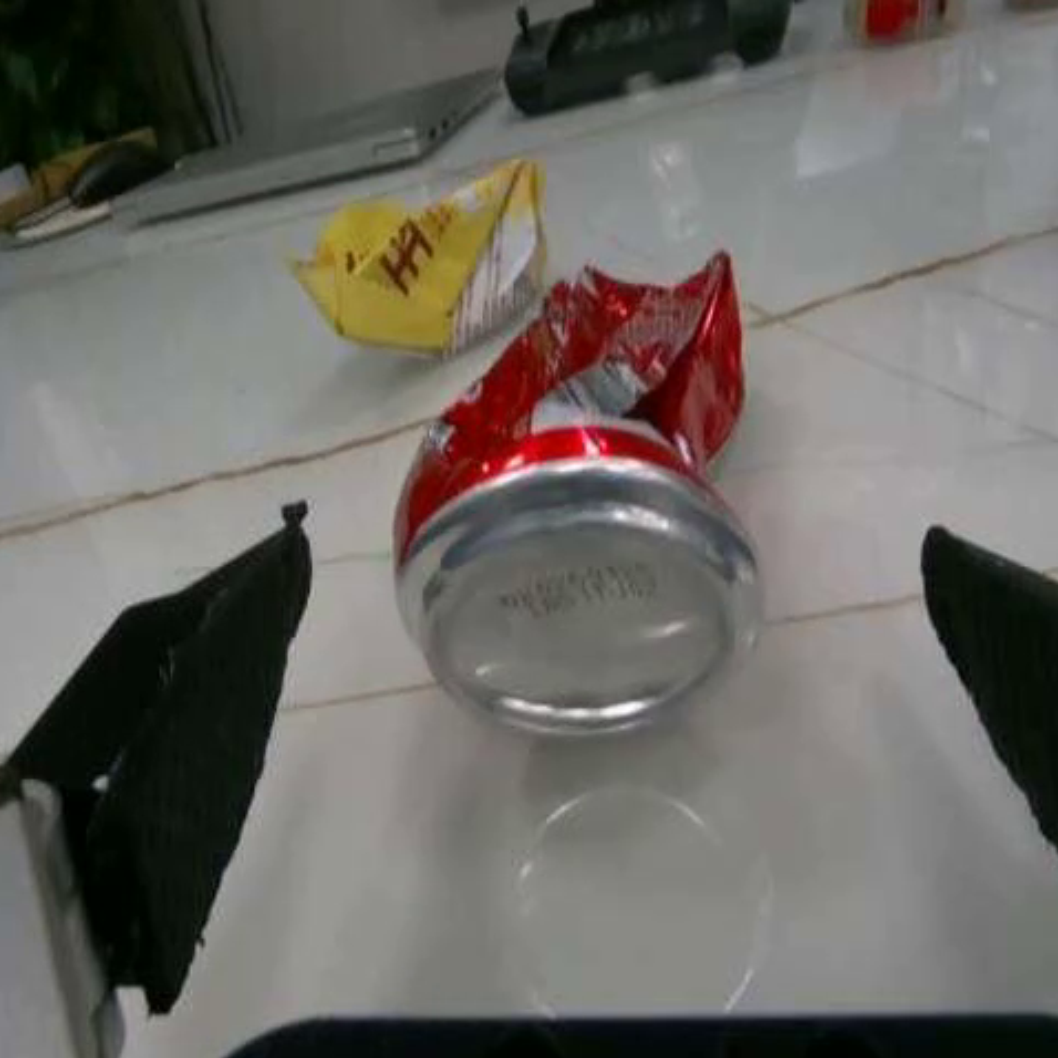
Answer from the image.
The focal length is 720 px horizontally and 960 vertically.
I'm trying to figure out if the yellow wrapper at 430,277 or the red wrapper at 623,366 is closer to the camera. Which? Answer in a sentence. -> Looking at the yellow wrapper at 430,277 and the red wrapper at 623,366, what sits nearer the lens is the red wrapper.
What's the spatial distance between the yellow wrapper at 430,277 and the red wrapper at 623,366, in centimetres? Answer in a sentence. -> As the crow flies, the yellow wrapper at 430,277 to the red wrapper at 623,366 is 13.4cm.
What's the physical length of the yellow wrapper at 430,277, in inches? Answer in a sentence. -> Physically, the yellow wrapper at 430,277 is about 3.5in in length.
